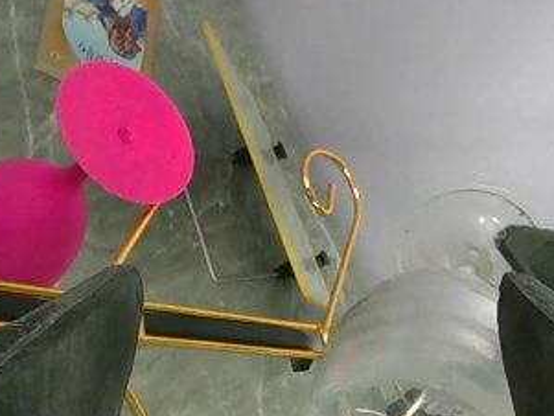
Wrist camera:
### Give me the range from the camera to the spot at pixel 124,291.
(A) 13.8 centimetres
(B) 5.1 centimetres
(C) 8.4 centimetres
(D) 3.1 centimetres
A

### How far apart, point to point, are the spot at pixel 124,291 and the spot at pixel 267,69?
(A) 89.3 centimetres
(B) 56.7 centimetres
A

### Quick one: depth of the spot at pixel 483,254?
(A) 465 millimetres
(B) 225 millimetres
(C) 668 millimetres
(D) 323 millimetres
D

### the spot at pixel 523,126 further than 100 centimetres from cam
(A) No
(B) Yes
A

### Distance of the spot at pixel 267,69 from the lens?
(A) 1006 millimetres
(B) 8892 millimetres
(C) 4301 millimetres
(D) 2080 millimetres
A

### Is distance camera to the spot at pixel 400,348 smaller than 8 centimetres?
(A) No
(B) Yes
A

